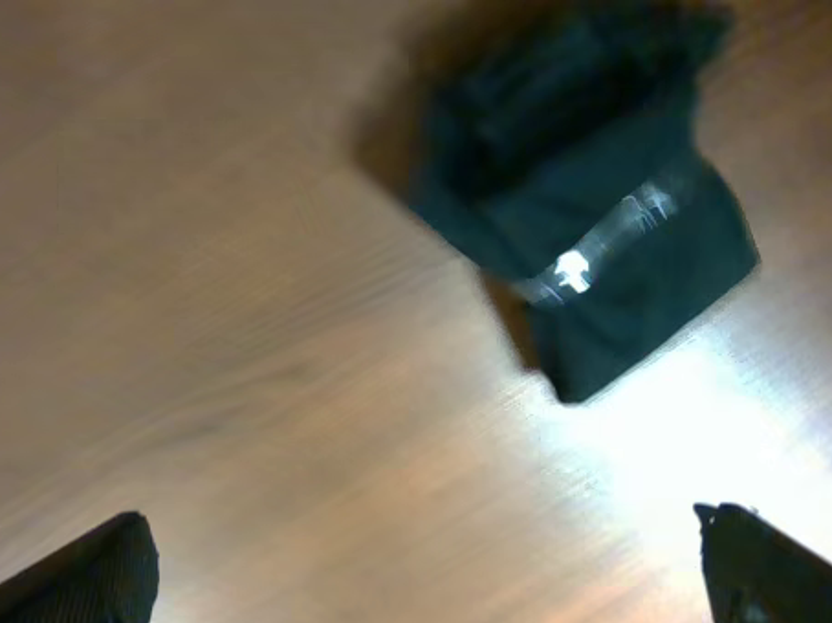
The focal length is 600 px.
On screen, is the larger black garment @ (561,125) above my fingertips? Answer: yes
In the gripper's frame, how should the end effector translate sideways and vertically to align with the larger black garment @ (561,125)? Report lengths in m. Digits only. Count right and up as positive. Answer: [0.060, 0.047]
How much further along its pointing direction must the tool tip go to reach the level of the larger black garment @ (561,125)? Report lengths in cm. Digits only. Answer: 17.0
